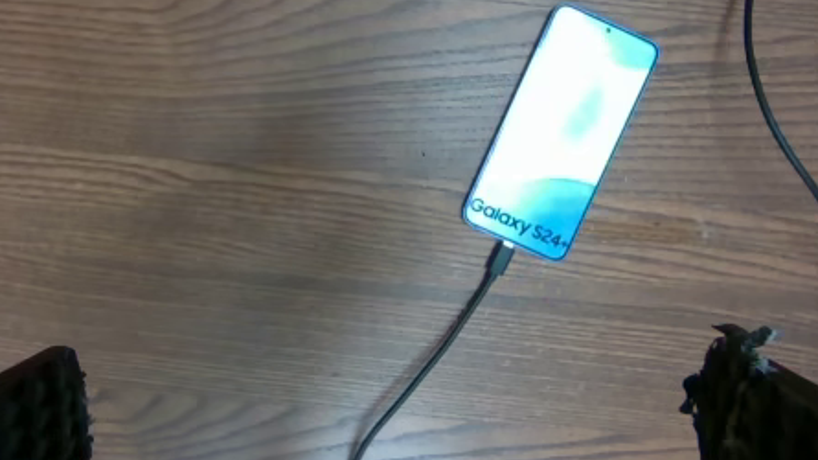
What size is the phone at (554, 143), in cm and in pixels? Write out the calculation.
True span: about 15.7 cm
Opposite edges: (510, 242), (610, 22)
Span in pixels = sqrt((610 - 510)^2 + (242 - 22)^2) = 242 px
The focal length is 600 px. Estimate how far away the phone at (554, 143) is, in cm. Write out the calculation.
Depth = focal length * true span / span in pixels = 600 * 15.7 / 242 = 38.9 cm
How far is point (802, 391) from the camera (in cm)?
7.6
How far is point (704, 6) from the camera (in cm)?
39.6
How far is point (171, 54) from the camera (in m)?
0.40
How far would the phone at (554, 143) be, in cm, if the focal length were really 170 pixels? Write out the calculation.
Depth = focal length * true span / span in pixels = 170 * 15.7 / 242 = 11.0 cm
